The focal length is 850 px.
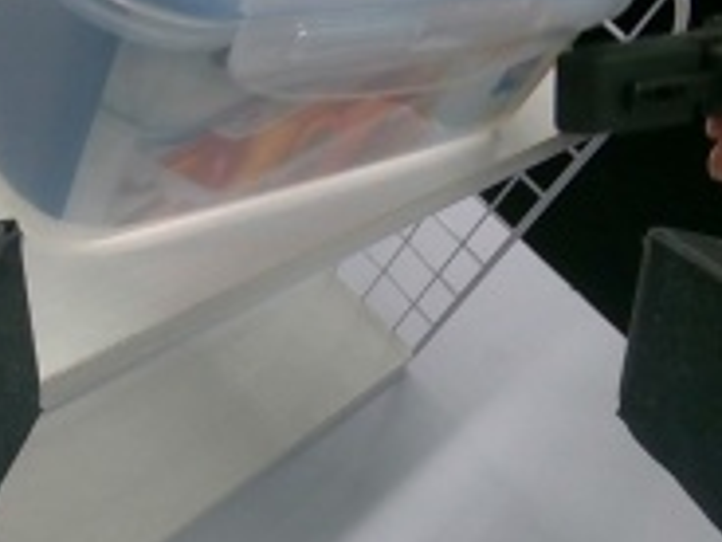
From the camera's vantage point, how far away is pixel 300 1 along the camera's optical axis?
0.161 m

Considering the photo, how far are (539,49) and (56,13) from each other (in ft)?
0.513

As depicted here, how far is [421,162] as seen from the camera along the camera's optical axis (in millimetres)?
264

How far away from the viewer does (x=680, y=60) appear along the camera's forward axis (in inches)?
10.36

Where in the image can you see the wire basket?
[496, 214]

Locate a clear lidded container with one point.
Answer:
[229, 5]

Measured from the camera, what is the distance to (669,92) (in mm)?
266

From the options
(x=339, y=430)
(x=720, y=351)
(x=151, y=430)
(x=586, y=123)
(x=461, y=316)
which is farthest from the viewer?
(x=461, y=316)

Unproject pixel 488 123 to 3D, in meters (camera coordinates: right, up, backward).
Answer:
(0.041, 0.049, -0.290)

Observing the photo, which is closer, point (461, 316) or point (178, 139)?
point (178, 139)

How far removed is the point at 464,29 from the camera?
0.213 metres

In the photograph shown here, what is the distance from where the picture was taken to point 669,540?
51.8cm

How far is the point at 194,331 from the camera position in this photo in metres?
0.187

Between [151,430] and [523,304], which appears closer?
[151,430]

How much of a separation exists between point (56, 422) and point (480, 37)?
241 mm

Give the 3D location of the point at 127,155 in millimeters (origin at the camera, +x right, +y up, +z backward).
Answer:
(-47, 23, -168)

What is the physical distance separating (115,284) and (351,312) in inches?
12.76

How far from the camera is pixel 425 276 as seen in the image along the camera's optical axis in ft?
1.858

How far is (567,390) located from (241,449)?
0.256 meters
